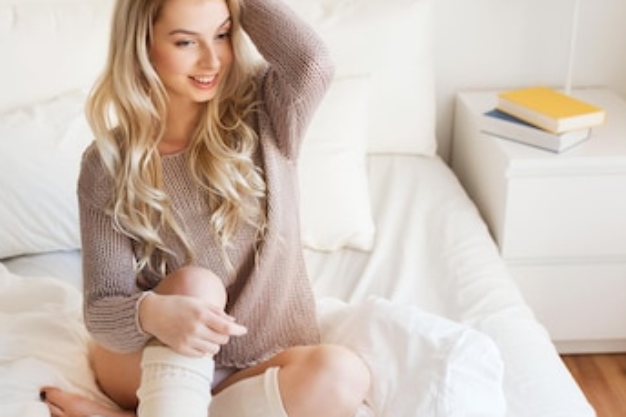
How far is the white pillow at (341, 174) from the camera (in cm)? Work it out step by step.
Opposite edges: (335, 79), (341, 250)
Real size ≈ 36.4 cm
Size in the image = √((341 − 335)² + (250 − 79)²) = 171 px
Focal length ≈ 1080 px
Distance = focal length × real size / size in the image = 1080 × 36.4 / 171 = 229.9 cm
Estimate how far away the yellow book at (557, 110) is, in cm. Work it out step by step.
Opposite edges: (501, 91), (596, 126)
Real size ≈ 22.5 cm
Size in the image = √((596 − 501)² + (126 − 91)²) = 101 px
Distance = focal length × real size / size in the image = 1080 × 22.5 / 101 = 240.6 cm
